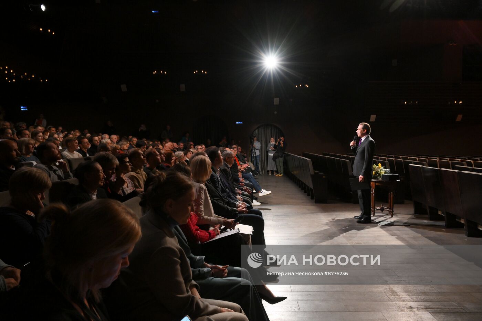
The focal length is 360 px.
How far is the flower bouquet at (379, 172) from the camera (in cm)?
554.3
